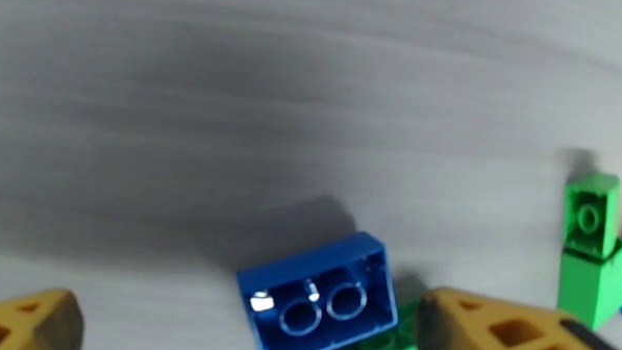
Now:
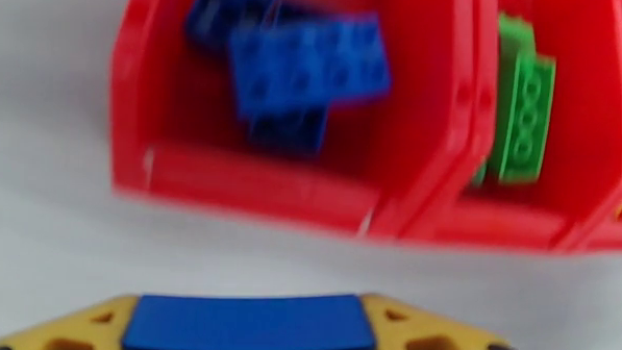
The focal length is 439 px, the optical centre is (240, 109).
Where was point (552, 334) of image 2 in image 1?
out of view
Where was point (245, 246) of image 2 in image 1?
out of view
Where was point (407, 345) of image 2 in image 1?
on the gripper
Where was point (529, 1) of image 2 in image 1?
out of view
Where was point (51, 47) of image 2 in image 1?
out of view
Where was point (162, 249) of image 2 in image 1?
out of view
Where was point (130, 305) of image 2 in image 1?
on the gripper
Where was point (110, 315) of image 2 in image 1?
on the gripper
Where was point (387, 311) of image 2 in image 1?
on the gripper
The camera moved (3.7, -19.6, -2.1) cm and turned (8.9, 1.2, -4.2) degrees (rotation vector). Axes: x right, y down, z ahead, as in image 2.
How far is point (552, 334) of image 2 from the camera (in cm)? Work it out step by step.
In image 1: out of view, so can't triangulate
Depth ≈ 20.9 cm
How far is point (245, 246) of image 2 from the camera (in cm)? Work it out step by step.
In image 1: out of view, so can't triangulate
Depth ≈ 19.6 cm
